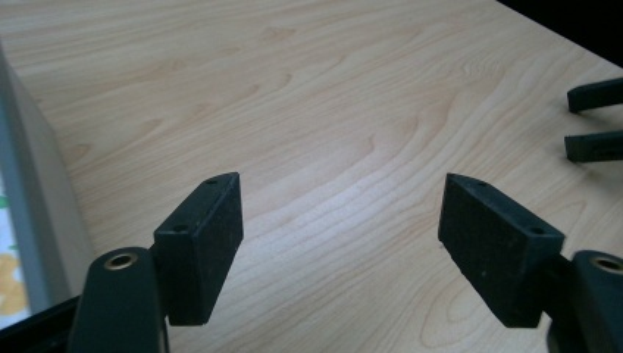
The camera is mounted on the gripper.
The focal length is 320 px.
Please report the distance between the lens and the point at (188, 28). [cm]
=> 31.4 cm
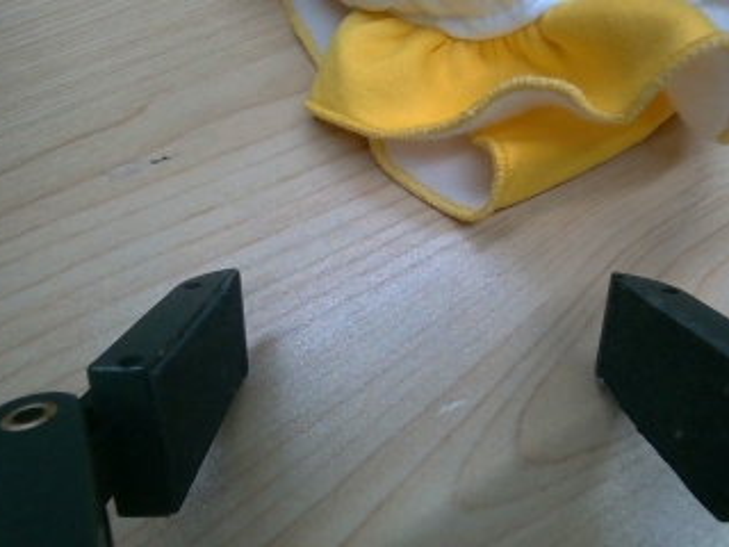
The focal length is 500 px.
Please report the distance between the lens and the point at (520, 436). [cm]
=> 9.6 cm
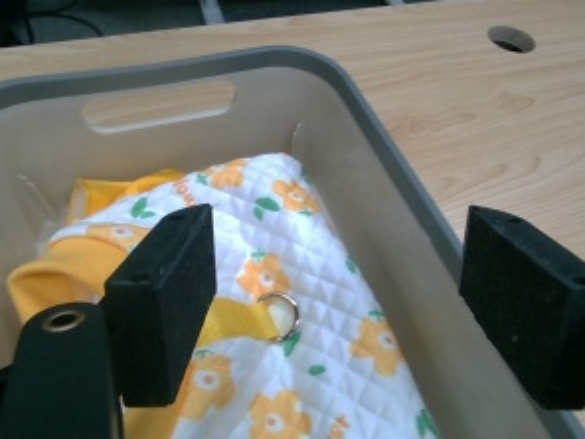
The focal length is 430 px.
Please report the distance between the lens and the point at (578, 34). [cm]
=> 45.1 cm
